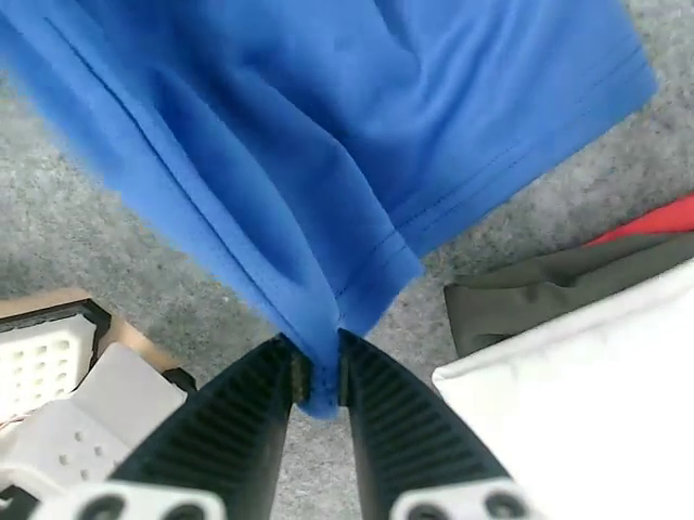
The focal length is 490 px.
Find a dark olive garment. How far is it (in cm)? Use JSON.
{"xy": [521, 298], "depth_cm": 21.5}
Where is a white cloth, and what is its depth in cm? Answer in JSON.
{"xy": [586, 433], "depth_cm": 20.9}
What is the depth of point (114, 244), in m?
0.22
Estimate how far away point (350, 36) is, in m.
0.18
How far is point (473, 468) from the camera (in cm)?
8.4
